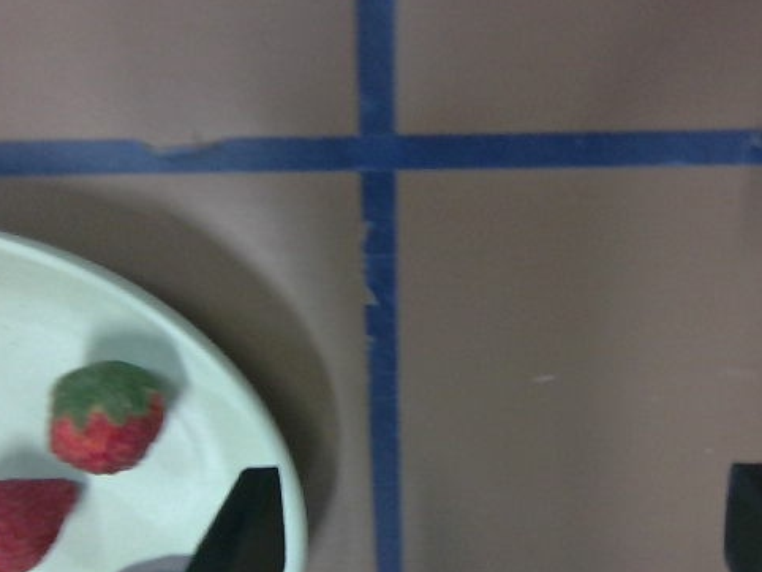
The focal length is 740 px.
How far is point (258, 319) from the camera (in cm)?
22.0
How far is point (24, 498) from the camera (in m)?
0.229
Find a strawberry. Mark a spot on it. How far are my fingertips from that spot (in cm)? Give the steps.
Where the fingertips would meet: pixel (502, 486), depth ≈ 15.9 cm
Strawberry: pixel (108, 405), depth ≈ 20.1 cm
Forward = object depth − fingertip depth = 20.1 − 15.9 = 4.2 cm
Right of the fingertips ≈ -10.4 cm
Down from the fingertips ≈ -1.2 cm
Straight-line distance = √(forward² + right² + down²) = √(4.2² + (-10.4)² + (-1.2)²) = 11.3 cm
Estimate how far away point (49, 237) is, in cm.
20.8
